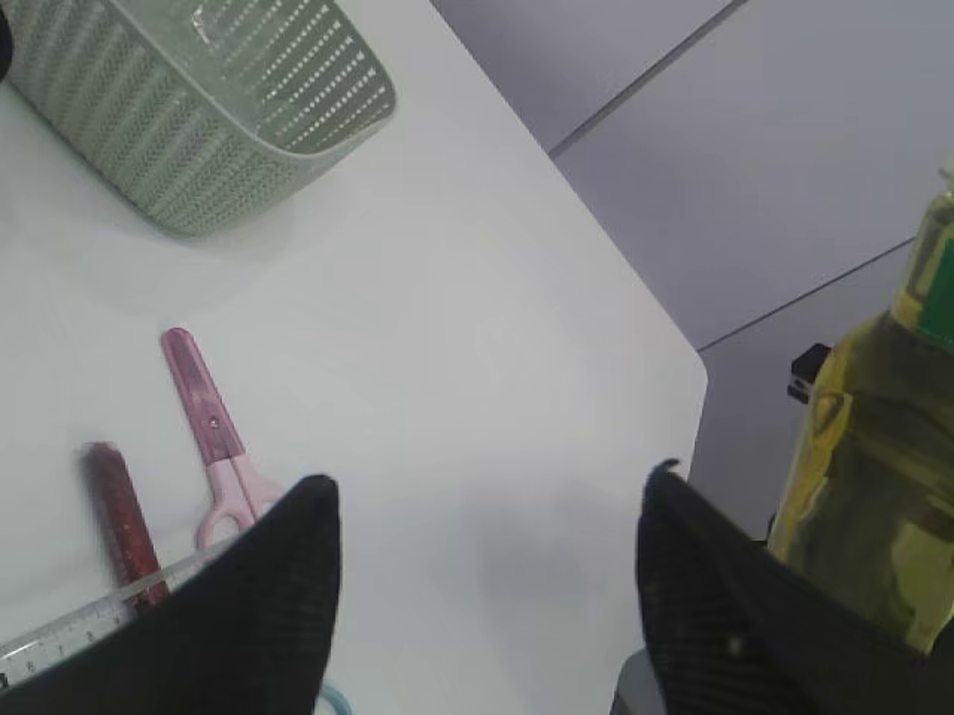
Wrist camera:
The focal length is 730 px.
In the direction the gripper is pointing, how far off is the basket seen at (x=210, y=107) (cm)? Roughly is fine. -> 22
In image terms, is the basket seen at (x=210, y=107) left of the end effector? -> Yes
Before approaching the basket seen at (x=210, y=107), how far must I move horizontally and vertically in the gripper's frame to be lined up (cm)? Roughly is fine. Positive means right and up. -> (-12, 5)
